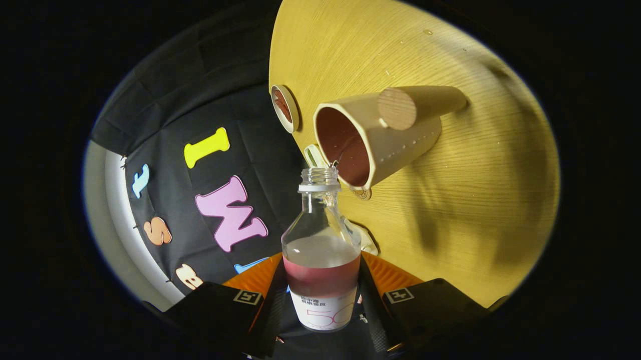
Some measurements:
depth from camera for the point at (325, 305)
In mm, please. 95 mm
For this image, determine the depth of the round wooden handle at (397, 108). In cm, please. 6.0 cm
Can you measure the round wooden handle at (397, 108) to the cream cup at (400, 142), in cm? 5.0 cm
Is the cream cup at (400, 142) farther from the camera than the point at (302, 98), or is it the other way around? the point at (302, 98)
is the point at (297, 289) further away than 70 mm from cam yes
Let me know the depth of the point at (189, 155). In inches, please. 26.2 in
